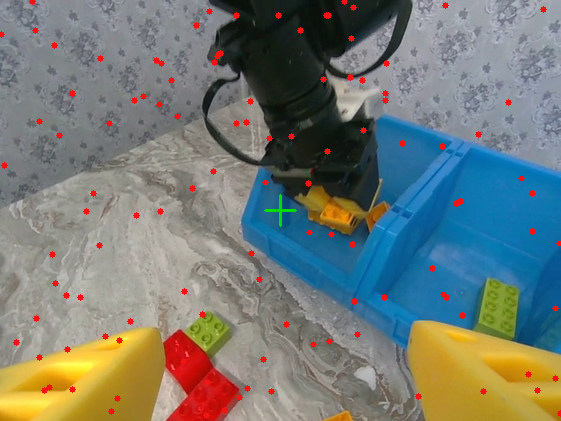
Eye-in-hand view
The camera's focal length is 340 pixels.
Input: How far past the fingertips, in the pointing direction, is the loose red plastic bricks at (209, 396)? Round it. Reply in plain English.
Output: Projected onto the approach axis, the distance from the fingertips to the loose red plastic bricks at (209, 396) comes to 12 cm.
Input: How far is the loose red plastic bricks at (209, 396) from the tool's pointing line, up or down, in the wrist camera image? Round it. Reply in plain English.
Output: In the wrist view, the vertical jog that puts the tool tip in line with the loose red plastic bricks at (209, 396) is 19 cm down.
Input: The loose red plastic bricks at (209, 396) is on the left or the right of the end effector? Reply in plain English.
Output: Relative to the end effector, the loose red plastic bricks at (209, 396) falls on the left.
